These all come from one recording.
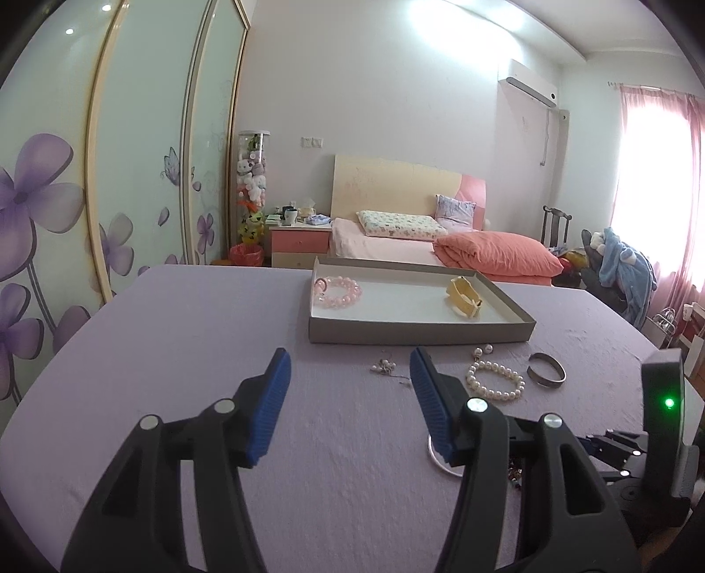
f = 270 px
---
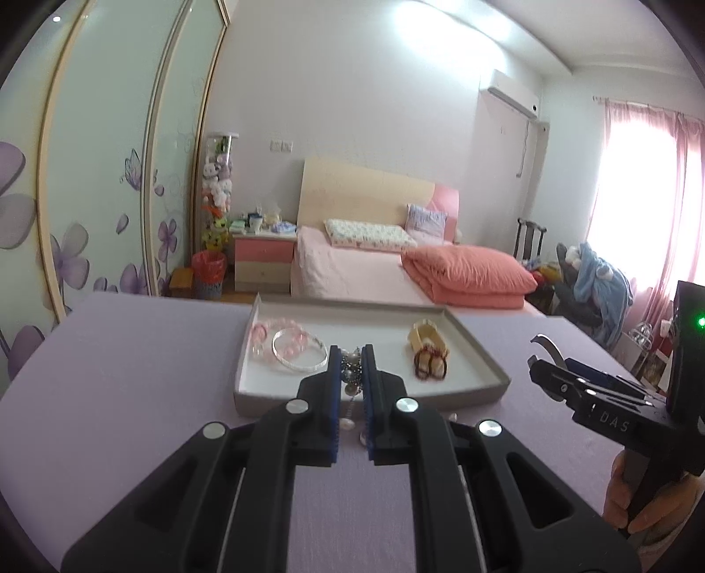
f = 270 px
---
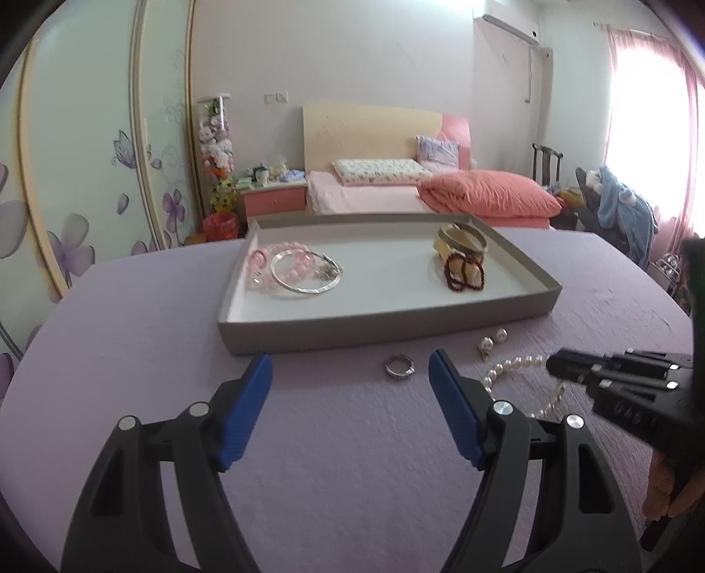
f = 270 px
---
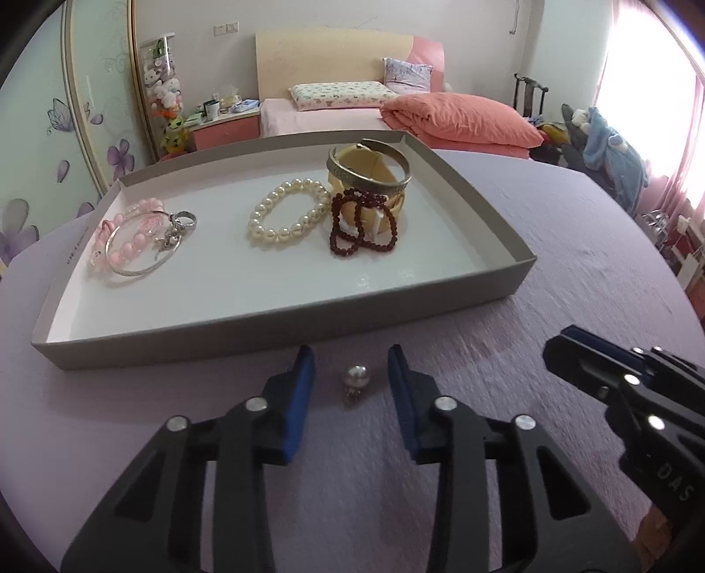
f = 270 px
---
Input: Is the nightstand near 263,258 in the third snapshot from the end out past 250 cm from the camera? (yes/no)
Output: no
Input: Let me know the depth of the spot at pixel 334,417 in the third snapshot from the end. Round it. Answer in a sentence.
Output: The spot at pixel 334,417 in the third snapshot from the end sits 7 cm from the camera.
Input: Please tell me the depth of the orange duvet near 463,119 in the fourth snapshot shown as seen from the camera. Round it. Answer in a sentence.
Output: From where the picture was taken, the orange duvet near 463,119 in the fourth snapshot shown is about 86 cm away.
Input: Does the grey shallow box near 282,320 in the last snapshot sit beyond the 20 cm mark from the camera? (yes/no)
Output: no
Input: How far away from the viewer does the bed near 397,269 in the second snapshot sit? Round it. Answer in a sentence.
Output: The camera's distance to the bed near 397,269 in the second snapshot comes out to 161 cm.
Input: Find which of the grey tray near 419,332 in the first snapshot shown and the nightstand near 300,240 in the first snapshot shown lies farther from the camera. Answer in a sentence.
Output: Depth comparison of the grey tray near 419,332 in the first snapshot shown and the nightstand near 300,240 in the first snapshot shown: the farther is the nightstand.
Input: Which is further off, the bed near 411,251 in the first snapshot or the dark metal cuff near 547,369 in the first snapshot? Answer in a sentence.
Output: From the camera's viewpoint, the farther of the bed near 411,251 in the first snapshot and the dark metal cuff near 547,369 in the first snapshot is the bed.
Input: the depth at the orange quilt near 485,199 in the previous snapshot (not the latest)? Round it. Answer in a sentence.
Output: The camera sees the orange quilt near 485,199 in the previous snapshot (not the latest) at a depth of 106 cm.
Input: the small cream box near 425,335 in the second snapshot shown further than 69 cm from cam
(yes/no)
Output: no
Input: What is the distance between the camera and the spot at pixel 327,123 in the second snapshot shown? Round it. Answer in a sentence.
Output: The spot at pixel 327,123 in the second snapshot shown is at a depth of 185 cm.
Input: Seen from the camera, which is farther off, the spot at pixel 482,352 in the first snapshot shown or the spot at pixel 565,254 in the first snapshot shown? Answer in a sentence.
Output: Measured from the camera, the farther of the spot at pixel 482,352 in the first snapshot shown and the spot at pixel 565,254 in the first snapshot shown is the spot at pixel 565,254 in the first snapshot shown.
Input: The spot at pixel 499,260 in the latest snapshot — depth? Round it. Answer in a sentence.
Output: Looking through the camera, the spot at pixel 499,260 in the latest snapshot is about 16 cm away.
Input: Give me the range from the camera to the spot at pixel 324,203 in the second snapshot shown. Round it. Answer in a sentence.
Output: Judging by eye, the spot at pixel 324,203 in the second snapshot shown is 206 cm from the camera.
